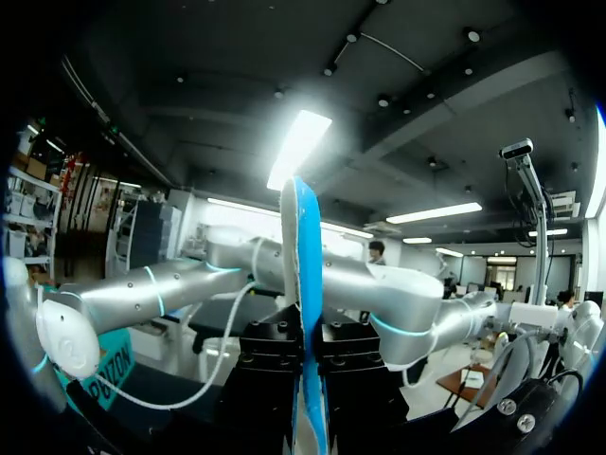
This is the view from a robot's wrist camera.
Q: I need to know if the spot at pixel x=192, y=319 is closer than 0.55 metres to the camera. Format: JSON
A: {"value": false}
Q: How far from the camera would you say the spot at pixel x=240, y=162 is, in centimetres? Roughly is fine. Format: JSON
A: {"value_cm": 394}
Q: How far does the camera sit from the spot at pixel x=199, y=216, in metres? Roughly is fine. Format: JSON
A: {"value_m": 4.97}
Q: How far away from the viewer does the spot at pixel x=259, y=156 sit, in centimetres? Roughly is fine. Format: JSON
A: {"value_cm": 358}
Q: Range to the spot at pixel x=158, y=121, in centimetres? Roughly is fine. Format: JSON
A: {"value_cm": 258}
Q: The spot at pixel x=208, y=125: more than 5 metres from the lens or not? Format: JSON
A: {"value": false}
